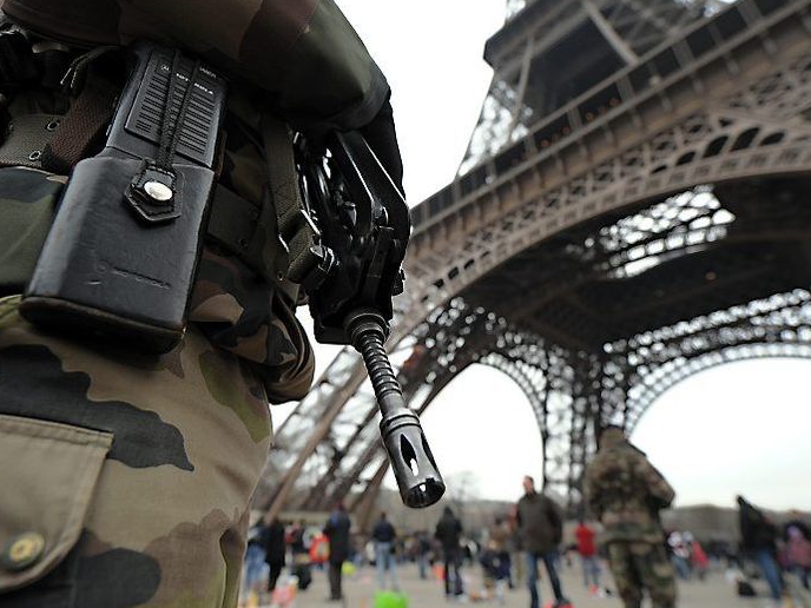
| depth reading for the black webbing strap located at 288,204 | 48.2 centimetres |
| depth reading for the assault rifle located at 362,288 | 57.6 centimetres |
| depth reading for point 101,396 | 35.1 centimetres |
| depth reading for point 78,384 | 34.7 centimetres |
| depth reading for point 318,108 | 51.1 centimetres |
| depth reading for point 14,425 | 32.0 centimetres |
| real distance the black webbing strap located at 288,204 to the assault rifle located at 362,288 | 12.5 centimetres |
